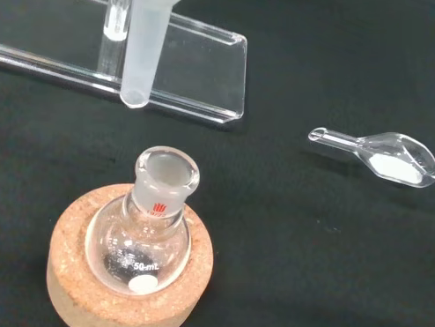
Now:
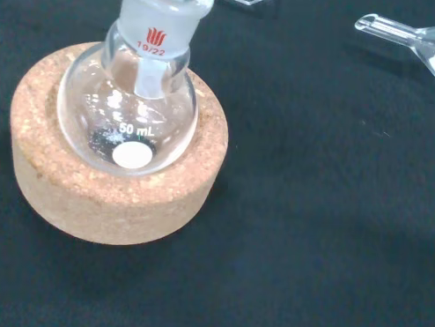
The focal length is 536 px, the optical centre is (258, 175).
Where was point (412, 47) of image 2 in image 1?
[355, 152]
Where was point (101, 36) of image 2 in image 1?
[106, 165]
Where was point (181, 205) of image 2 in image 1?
[180, 316]
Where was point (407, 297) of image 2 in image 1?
out of view
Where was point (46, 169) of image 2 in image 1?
[81, 300]
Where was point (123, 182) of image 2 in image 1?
[137, 304]
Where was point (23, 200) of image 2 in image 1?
[56, 315]
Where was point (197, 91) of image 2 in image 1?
[189, 221]
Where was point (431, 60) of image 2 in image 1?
[370, 160]
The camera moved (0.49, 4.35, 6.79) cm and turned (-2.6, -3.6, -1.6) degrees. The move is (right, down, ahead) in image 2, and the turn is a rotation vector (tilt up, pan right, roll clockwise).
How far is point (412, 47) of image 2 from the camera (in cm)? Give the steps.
Same point in image 1: (355, 152)
Lens distortion: small
Corrected for the turn = (355, 152) rotated by (2.6, 3.6, 1.6) degrees = (392, 130)
Disparity in y = 130 − 47 = 83 px
Pixels from centre = 130 − 175 = -45 px
Depth = (focal length × move down − pixels from centre × move ahead) / disparity = (536 × 4.35 − (-45) × 6.79) / 83 = (2331.6 − (-305.55)) / 83 = 2637.15 / 83 = 31.8 cm
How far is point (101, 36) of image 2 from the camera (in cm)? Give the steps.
Same point in image 1: (106, 165)
Lens distortion: small
Corrected for the turn = (106, 165) rotated by (2.6, 3.6, 1.6) degrees = (142, 137)
Disparity in y = 137 − 36 = 101 px
Pixels from centre = 137 − 175 = -38 px
Depth = (focal length × move down − pixels from centre × move ahead) / disparity = (536 × 4.35 − (-38) × 6.79) / 101 = (2331.6 − (-258.02)) / 101 = 2589.62 / 101 = 25.6 cm
